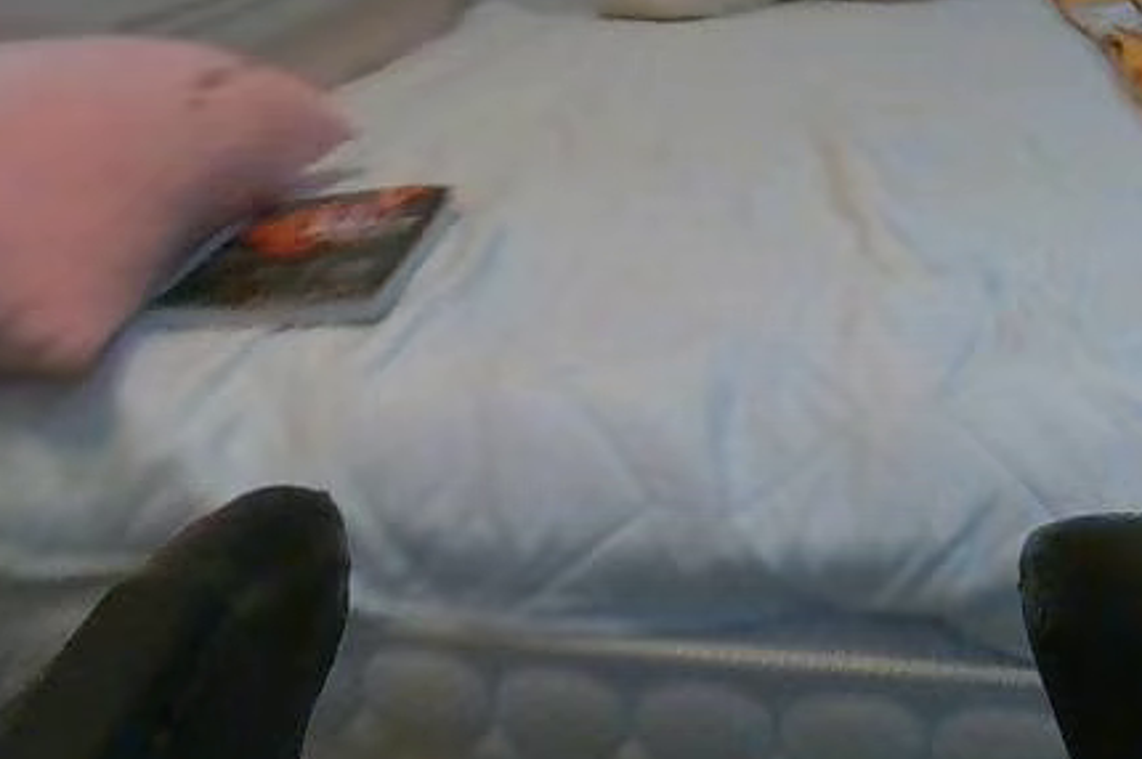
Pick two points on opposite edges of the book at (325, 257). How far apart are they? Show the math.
Physical size ≈ 14.9 cm
Opposite edges: (190, 264), (429, 252)
Size in pixels = √((429 − 190)² + (264 − 252)²) = 239 px
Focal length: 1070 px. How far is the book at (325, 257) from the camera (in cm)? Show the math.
Distance from the camera = focal length × physical size / size in pixels = 1070 × 14.9 / 239 = 66.7 cm
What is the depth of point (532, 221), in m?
0.714
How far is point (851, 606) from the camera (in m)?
0.454
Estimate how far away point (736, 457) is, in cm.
48.3
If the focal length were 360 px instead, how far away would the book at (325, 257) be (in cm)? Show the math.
Distance from the camera = focal length × physical size / size in pixels = 360 × 14.9 / 239 = 22.4 cm
